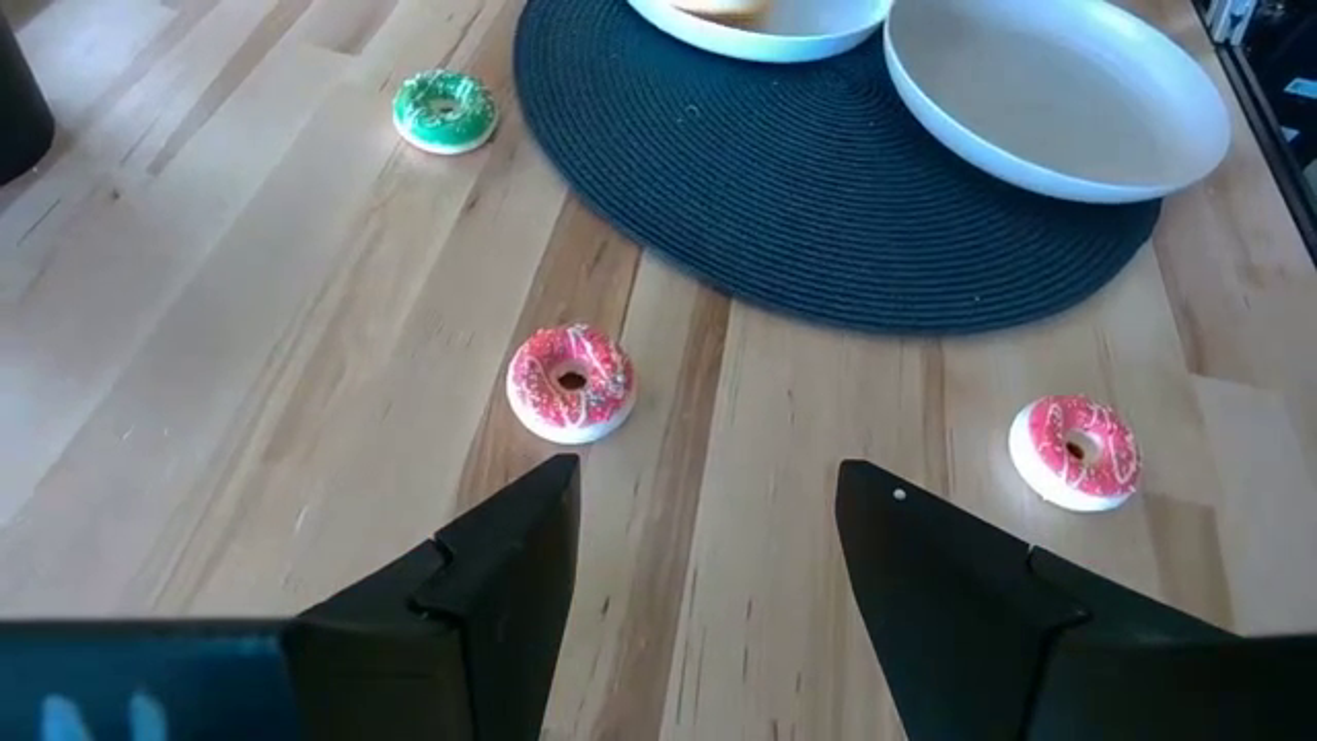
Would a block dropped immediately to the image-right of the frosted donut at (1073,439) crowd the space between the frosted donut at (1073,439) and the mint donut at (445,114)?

no

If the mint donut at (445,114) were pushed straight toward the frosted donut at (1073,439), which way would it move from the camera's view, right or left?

right

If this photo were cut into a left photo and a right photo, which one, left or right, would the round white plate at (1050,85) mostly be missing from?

left

